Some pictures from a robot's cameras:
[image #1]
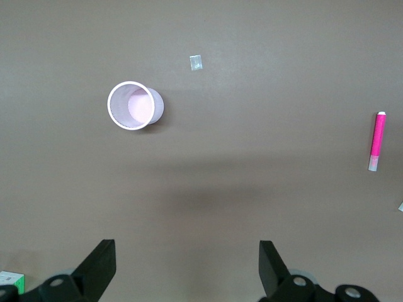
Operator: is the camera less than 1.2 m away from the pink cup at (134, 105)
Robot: Yep.
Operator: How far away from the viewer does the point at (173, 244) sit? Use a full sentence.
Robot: From the viewpoint of this photo, the point at (173, 244) is 0.614 m away.
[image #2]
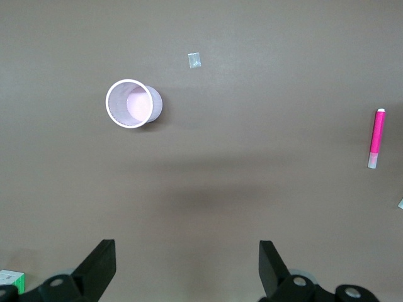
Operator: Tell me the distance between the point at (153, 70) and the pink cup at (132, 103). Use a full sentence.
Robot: The vector from the point at (153, 70) to the pink cup at (132, 103) has a length of 0.088 m.
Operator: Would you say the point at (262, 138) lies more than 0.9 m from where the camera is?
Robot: Nope.
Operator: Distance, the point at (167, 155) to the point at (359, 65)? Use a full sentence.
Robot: The distance separating the point at (167, 155) and the point at (359, 65) is roughly 0.454 m.
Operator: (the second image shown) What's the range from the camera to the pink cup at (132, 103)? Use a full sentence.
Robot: The camera sees the pink cup at (132, 103) at a depth of 0.538 m.
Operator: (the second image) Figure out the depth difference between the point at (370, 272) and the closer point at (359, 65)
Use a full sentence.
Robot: From the camera, the point at (370, 272) is more distant than the point at (359, 65) by 0.103 m.
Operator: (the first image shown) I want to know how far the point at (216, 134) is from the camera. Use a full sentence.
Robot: The z-distance from the camera to the point at (216, 134) is 0.550 m.
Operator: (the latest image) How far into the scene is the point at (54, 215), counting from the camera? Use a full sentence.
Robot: Relative to the camera, the point at (54, 215) sits at a depth of 0.613 m.
